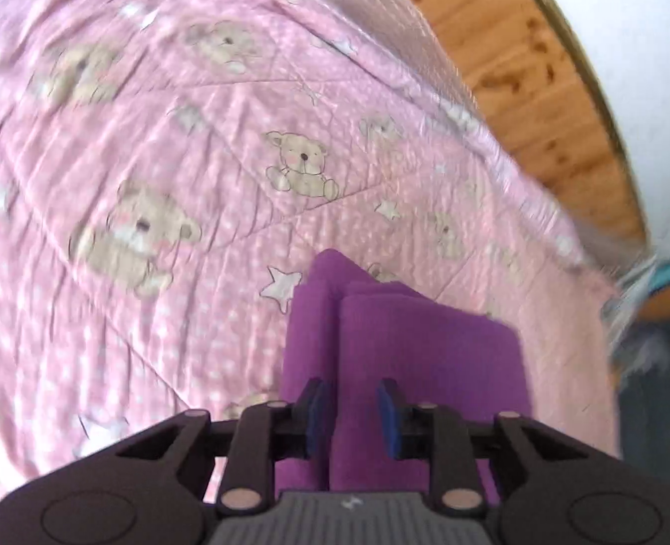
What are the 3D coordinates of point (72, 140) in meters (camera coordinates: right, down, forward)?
(-0.141, -0.074, 0.154)

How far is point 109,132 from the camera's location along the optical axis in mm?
171

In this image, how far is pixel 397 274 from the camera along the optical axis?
0.987ft

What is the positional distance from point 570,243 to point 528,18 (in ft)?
1.740

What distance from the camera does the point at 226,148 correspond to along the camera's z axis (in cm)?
22.5

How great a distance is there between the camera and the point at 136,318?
15.4 cm

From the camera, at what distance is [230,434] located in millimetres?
89

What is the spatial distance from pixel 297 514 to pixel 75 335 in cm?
13.4

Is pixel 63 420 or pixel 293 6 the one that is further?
pixel 293 6

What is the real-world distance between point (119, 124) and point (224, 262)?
0.105 metres

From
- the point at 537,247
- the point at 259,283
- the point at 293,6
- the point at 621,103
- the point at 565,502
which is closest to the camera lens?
the point at 565,502

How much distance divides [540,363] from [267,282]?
456 mm

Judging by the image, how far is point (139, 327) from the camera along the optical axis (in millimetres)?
154

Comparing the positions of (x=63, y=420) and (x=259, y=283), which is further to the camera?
(x=259, y=283)

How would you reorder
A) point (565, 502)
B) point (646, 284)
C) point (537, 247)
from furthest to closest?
1. point (646, 284)
2. point (537, 247)
3. point (565, 502)

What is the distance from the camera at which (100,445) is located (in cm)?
12.1

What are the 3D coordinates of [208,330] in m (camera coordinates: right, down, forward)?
(-0.064, 0.028, 0.178)

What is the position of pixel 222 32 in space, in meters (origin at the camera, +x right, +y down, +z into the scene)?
(-0.096, -0.203, 0.254)

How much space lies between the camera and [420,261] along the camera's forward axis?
1.091 feet

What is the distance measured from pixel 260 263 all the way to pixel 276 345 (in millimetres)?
48

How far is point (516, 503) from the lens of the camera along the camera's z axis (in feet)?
0.167

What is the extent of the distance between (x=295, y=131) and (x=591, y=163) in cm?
56.4

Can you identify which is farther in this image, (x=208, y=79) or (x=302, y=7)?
(x=302, y=7)
